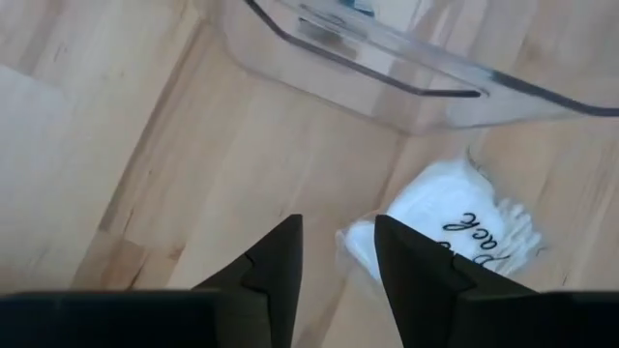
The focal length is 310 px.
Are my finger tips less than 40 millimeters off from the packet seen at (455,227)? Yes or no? No
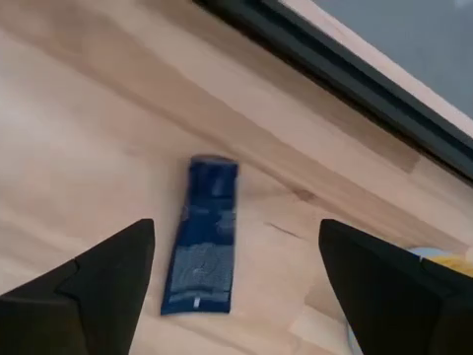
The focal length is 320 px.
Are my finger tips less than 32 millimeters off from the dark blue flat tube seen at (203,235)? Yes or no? No
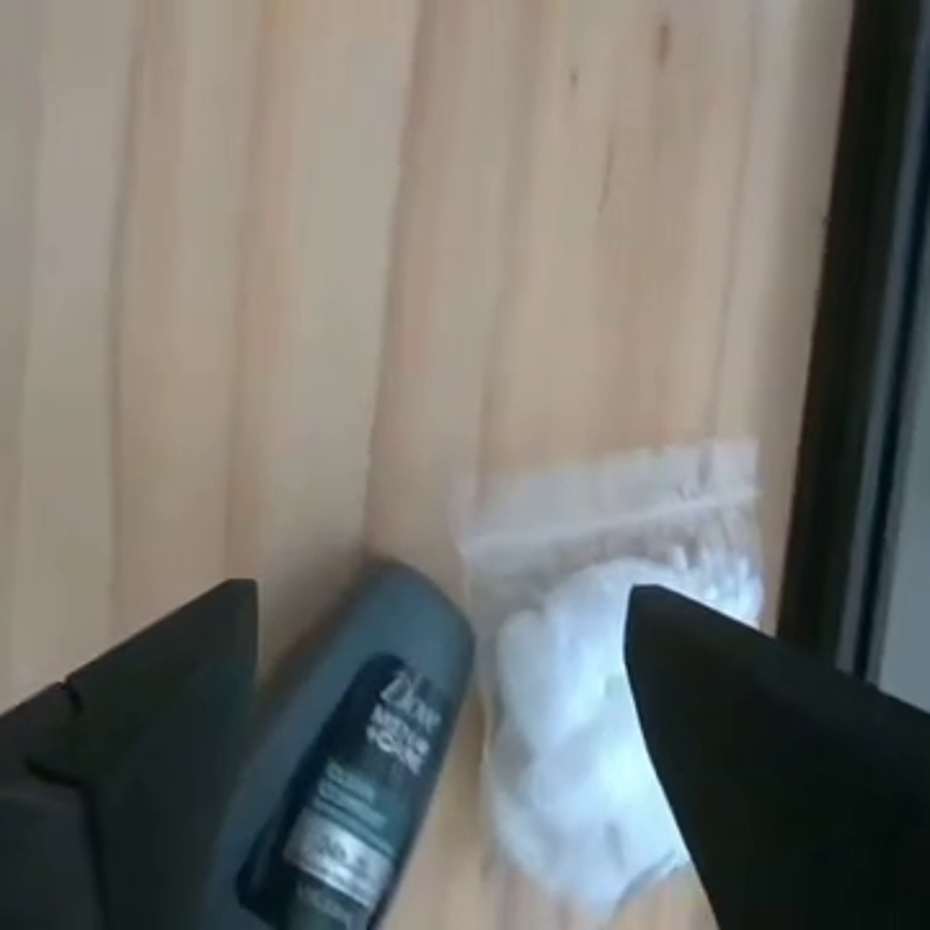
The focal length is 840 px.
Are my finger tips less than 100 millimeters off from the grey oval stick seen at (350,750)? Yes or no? Yes
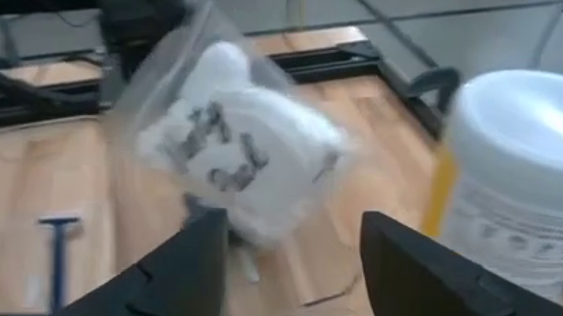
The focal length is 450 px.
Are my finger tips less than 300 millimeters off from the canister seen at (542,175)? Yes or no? Yes
